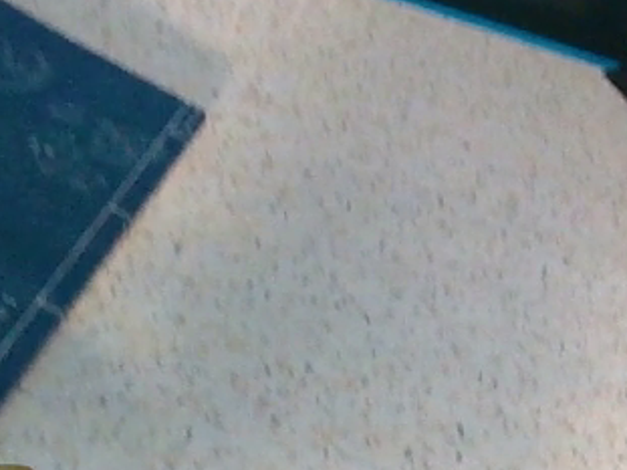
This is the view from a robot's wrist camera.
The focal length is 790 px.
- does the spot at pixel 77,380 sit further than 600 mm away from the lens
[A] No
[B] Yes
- A
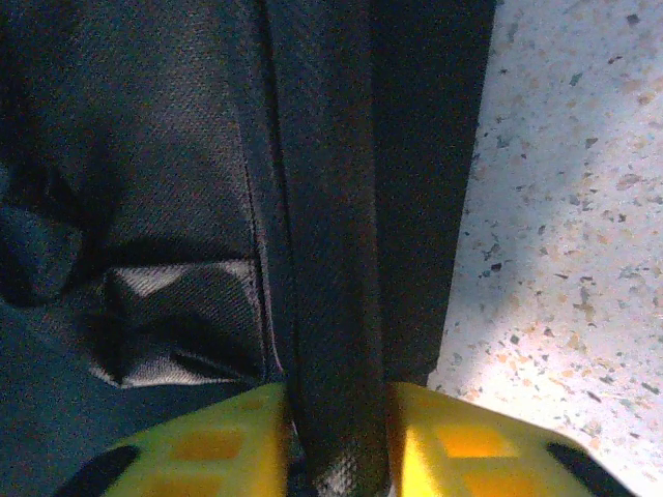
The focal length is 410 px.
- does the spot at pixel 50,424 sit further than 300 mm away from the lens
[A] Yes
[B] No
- B
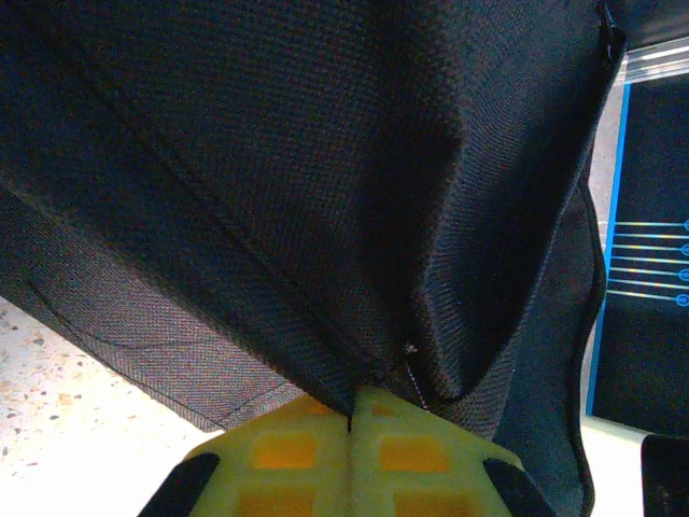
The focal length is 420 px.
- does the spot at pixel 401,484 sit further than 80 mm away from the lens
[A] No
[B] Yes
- A
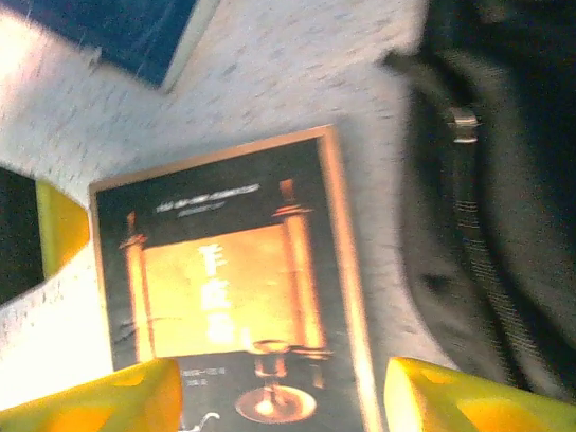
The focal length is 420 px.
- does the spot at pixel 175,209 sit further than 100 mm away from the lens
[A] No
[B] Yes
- B
